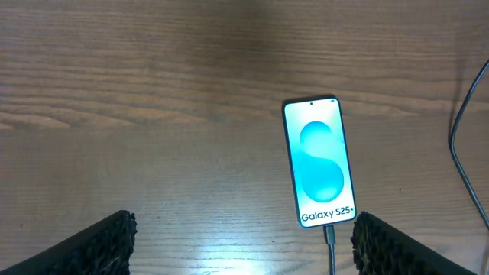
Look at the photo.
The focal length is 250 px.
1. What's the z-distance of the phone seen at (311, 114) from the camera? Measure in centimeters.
~31.3 centimetres
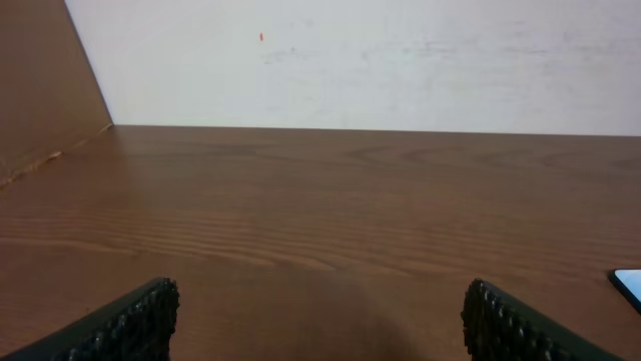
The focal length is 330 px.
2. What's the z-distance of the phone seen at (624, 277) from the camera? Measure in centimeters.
~29.1 centimetres
